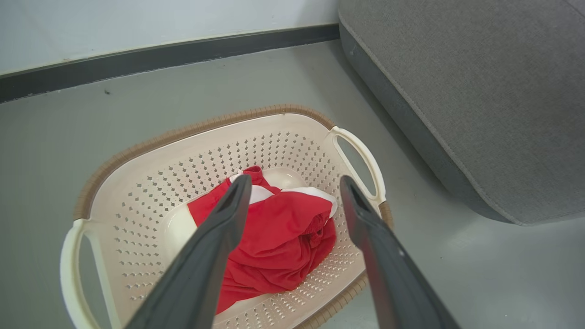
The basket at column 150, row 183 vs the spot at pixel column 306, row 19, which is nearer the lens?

the basket at column 150, row 183

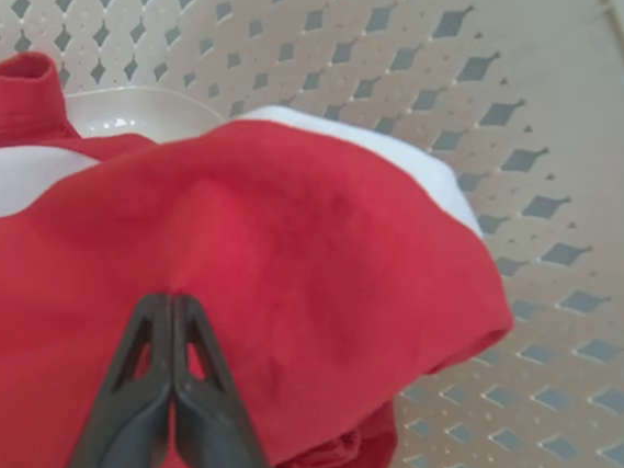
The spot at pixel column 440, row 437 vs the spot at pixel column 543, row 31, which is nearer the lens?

the spot at pixel column 543, row 31

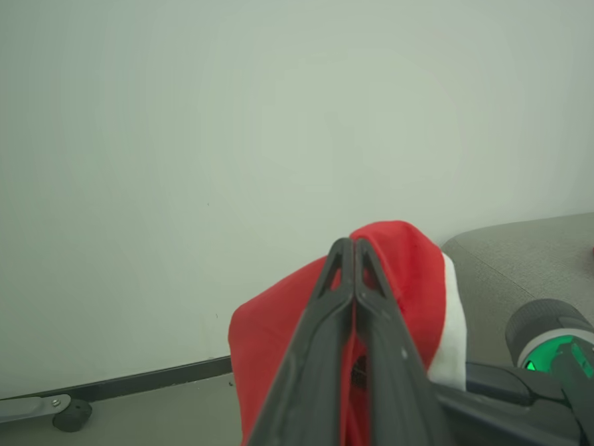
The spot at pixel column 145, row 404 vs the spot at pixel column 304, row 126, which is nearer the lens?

the spot at pixel column 304, row 126

